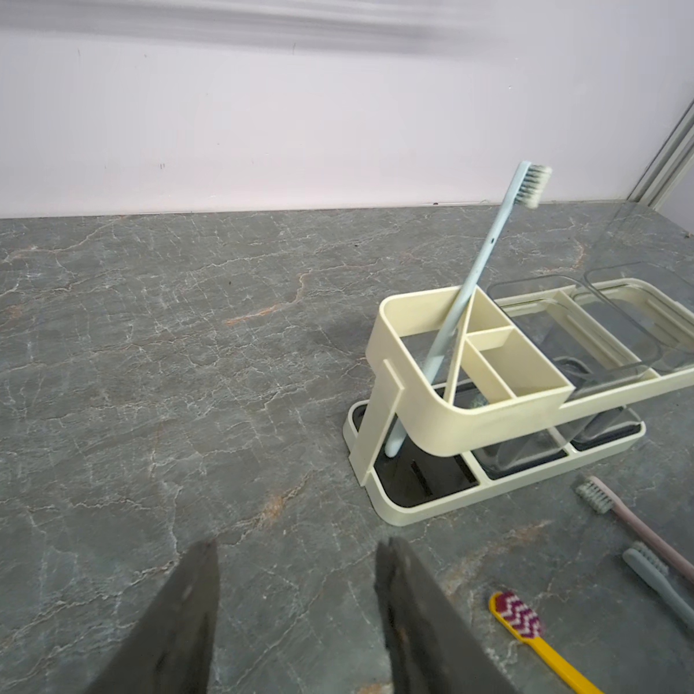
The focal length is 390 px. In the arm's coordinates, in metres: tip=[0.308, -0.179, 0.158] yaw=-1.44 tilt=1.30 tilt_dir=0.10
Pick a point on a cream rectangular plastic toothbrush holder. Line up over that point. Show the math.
Cream rectangular plastic toothbrush holder: at (505, 414)
Where the gripper would land: (261, 679)
Gap right in the image ~ 0.104 m
Gap up in the image ~ 0.076 m
Image right, in the arm's axes = (cos(yaw), sin(yaw)) = (cos(-1.44), sin(-1.44)) = (0.130, -0.991)
Image up, in the arm's axes = (-sin(yaw), cos(yaw)) = (0.991, 0.130)
Move = gap right * image right + gap up * image up = 0.104 * (0.130, -0.991) + 0.076 * (0.991, 0.130) = (0.089, -0.093) m
New position = tip + move = (0.308, -0.179) + (0.089, -0.093) = (0.397, -0.272) m
Distance to move = sqrt(0.089**2 + (-0.093)**2) = 0.129 m
Lined up before moving (within 0.02 m)? 0.129 >= 0.02, so no
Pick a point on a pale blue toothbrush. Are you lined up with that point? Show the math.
Pale blue toothbrush: at (473, 281)
Where the gripper would land: (261, 679)
Gap right in the image ~ 0.109 m
Gap up in the image ~ 0.154 m
Image right, in the arm's axes = (cos(yaw), sin(yaw)) = (cos(-1.44), sin(-1.44)) = (0.130, -0.991)
Image up, in the arm's axes = (-sin(yaw), cos(yaw)) = (0.991, 0.130)
Move = gap right * image right + gap up * image up = 0.109 * (0.130, -0.991) + 0.154 * (0.991, 0.130) = (0.167, -0.088) m
New position = tip + move = (0.308, -0.179) + (0.167, -0.088) = (0.475, -0.267) m
Distance to move = sqrt(0.167**2 + (-0.088)**2) = 0.189 m
Lined up (within 0.02 m)? 0.189 >= 0.02, so no
